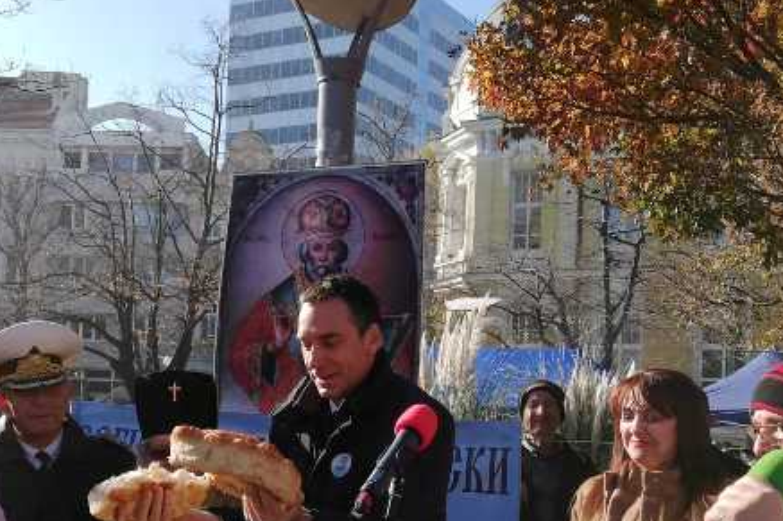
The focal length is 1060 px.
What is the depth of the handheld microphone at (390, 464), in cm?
235.5
